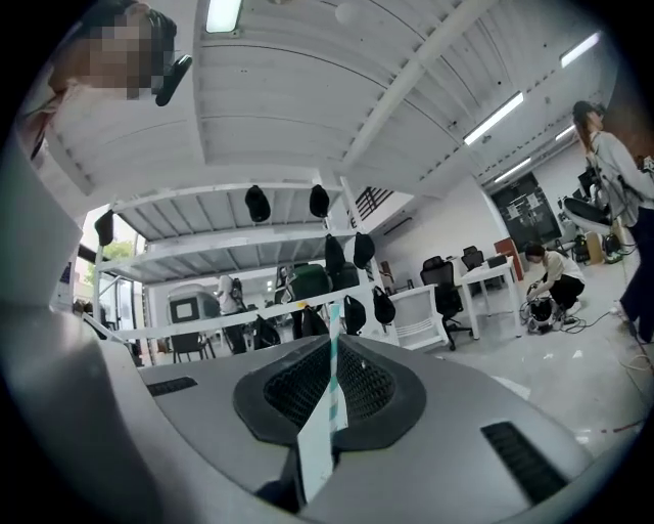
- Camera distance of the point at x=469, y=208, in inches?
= 121.8
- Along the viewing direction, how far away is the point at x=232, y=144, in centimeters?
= 139.5
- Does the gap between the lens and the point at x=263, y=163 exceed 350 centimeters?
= No
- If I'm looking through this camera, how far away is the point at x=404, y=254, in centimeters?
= 490.1
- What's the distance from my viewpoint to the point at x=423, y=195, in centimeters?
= 344.0
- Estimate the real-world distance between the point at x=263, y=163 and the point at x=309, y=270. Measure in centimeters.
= 157.5
